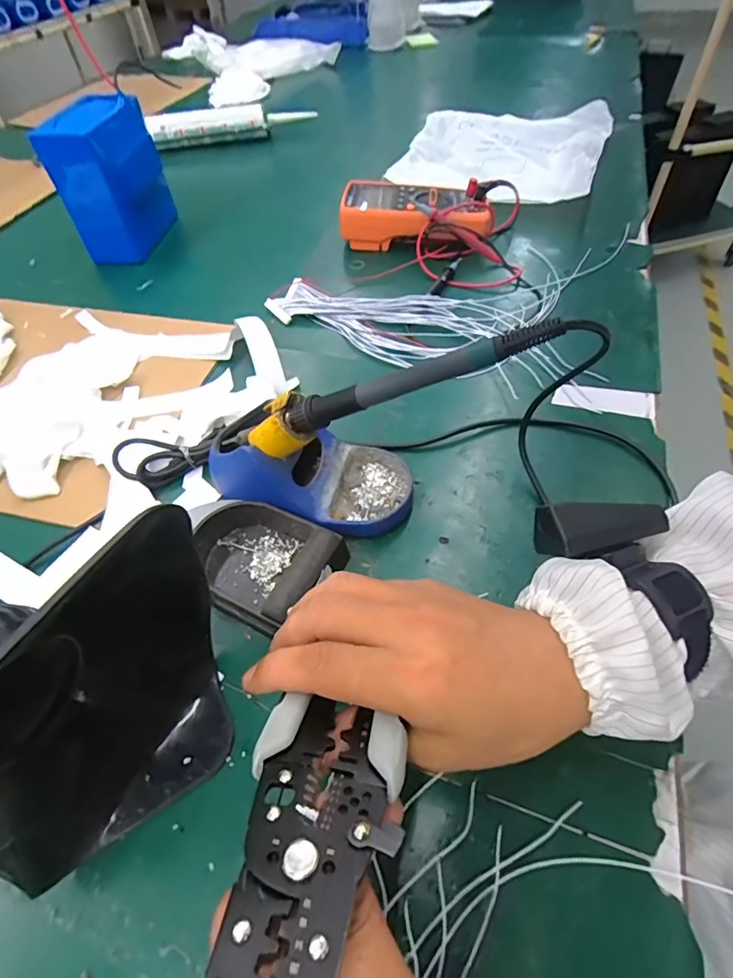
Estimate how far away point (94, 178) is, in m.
0.55
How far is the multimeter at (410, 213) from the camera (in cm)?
59.0
